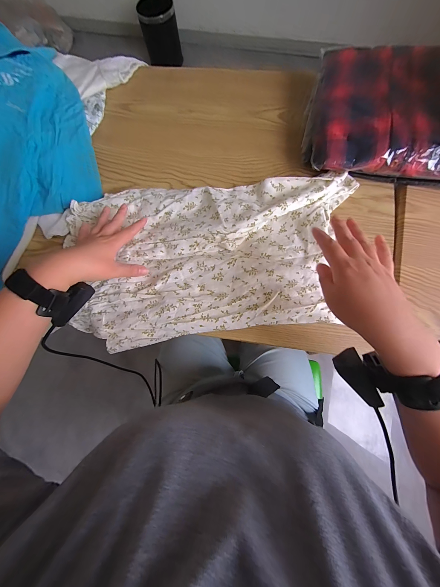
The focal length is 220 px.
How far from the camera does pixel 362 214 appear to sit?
39.8 cm

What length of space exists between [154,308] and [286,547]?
297mm

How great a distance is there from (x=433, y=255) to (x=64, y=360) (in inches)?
53.17

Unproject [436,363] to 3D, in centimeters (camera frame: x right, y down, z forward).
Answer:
(19.6, 6.4, 19.8)

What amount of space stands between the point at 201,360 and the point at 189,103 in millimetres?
586

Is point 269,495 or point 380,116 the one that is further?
point 380,116

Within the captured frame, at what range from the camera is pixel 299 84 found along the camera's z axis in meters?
0.47

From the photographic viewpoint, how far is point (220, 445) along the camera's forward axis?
0.21m

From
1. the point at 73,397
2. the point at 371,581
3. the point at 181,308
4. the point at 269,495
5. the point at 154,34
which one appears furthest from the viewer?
the point at 154,34

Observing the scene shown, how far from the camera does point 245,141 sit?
0.46 metres

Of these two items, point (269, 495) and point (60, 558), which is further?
point (269, 495)

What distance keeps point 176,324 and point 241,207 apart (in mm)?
223

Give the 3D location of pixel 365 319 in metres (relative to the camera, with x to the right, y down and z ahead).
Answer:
(0.149, 0.027, 0.224)

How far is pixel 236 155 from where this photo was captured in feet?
1.47

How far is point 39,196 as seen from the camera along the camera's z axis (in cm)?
41.6

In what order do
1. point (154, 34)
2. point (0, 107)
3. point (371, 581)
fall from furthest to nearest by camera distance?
point (154, 34), point (0, 107), point (371, 581)

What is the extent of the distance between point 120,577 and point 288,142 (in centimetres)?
59.8

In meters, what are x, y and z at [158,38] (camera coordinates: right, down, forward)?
(-0.412, -1.709, 1.462)

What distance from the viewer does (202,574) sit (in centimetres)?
12.7

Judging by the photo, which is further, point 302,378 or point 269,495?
point 302,378

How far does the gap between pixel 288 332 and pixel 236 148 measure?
15.15 inches

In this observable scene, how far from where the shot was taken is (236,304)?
1.151 ft

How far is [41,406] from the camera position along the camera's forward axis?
1020mm
